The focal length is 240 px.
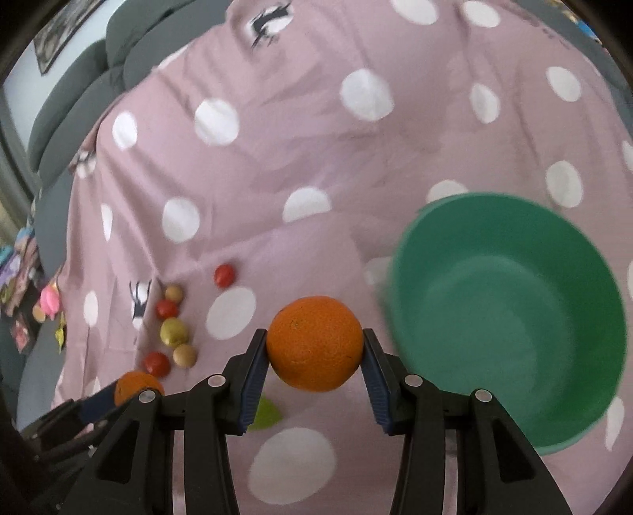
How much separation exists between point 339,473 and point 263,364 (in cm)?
11.0

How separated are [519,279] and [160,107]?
51.0cm

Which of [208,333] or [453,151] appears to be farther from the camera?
[453,151]

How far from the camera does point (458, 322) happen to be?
0.185m

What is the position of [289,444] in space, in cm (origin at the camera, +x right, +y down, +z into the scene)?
(-2.1, 13.7, 15.8)

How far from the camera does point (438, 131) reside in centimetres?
27.4

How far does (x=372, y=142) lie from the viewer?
0.935 feet

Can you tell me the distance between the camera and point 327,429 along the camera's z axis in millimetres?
159

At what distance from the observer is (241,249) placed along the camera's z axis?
299 millimetres

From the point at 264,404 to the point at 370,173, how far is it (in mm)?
303

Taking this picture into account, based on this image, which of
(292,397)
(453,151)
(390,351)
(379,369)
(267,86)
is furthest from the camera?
(453,151)

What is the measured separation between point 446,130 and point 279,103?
0.771 ft

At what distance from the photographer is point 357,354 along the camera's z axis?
99 millimetres

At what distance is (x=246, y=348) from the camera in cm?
23.5

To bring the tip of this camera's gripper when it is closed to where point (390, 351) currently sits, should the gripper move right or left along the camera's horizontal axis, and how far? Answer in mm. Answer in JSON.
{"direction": "right", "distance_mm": 52}

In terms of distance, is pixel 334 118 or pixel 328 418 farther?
pixel 334 118

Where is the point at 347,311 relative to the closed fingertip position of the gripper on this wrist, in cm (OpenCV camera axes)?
(1.3, -1.9, -2.1)

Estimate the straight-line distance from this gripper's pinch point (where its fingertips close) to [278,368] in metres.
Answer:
0.035

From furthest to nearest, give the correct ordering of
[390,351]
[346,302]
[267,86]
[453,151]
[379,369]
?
[453,151]
[267,86]
[346,302]
[390,351]
[379,369]

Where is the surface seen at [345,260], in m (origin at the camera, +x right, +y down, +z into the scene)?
(0.030, -0.010, 0.237)

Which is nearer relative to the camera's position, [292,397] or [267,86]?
[292,397]

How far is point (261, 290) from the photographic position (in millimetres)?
280

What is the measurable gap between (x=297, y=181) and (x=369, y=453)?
1.062ft

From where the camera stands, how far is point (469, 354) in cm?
16.6

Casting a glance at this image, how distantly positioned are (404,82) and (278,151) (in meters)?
0.194

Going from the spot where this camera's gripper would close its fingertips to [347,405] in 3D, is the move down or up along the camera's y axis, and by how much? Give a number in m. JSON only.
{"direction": "down", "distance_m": 0.066}

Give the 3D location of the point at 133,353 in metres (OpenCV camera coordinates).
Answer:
(-0.268, 0.120, 0.270)
